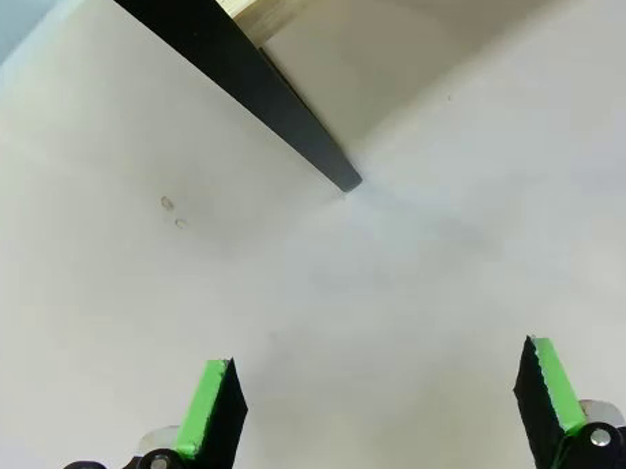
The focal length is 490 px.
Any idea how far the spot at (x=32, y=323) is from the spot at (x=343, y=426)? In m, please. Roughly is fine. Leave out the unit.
0.19

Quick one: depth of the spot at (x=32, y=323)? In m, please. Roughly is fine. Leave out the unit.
0.26

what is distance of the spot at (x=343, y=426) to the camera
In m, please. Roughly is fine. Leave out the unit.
0.24

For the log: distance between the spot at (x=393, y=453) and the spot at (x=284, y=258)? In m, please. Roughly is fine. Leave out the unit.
0.11

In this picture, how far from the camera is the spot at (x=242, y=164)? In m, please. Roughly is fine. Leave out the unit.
0.26

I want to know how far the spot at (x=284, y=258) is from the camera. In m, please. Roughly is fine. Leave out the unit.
0.25

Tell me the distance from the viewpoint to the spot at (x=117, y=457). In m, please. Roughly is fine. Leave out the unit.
0.24

